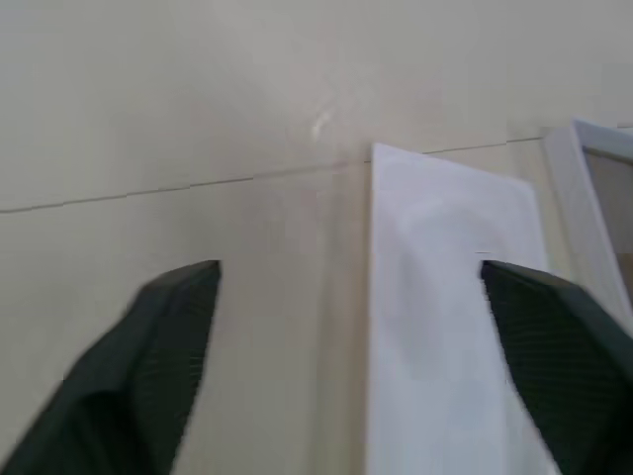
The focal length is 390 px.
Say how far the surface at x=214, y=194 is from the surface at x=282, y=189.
3.0 cm
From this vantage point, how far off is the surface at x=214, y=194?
16.2 cm
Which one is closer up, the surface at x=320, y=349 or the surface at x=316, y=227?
the surface at x=320, y=349
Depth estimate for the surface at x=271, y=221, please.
16.4 cm
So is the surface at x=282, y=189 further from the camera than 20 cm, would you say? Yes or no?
no
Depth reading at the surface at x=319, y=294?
15.6 cm
